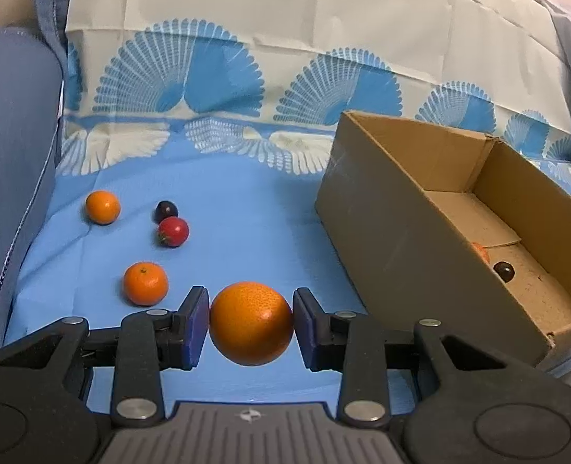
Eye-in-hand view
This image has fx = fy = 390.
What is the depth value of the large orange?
~0.137 m

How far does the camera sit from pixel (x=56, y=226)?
~0.362 m

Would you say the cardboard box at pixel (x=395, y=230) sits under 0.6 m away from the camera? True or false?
True

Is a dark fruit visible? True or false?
True

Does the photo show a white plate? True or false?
False

